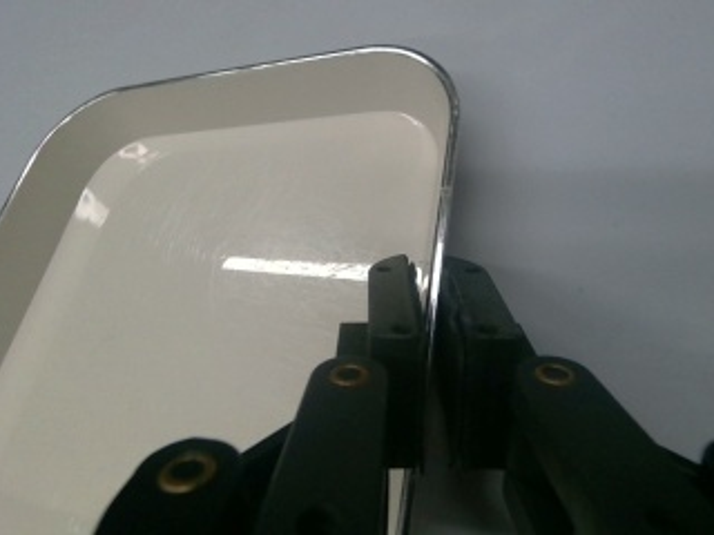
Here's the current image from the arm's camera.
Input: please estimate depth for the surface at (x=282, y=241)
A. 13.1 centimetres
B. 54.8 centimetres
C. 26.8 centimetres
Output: A. 13.1 centimetres
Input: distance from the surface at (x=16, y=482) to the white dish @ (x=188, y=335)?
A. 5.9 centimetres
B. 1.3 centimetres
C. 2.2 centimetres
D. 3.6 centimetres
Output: A. 5.9 centimetres
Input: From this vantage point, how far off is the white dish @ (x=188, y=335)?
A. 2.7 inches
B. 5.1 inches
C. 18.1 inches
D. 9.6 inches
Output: B. 5.1 inches
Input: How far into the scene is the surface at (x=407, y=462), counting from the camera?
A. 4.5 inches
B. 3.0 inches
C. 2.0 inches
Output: B. 3.0 inches
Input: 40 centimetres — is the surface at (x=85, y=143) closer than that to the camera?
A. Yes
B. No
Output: A. Yes
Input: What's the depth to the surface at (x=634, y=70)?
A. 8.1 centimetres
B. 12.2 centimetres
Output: B. 12.2 centimetres
